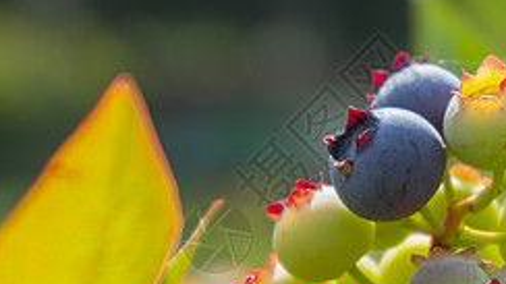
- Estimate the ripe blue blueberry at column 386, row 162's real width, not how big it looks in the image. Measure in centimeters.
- ~1.3 centimeters.
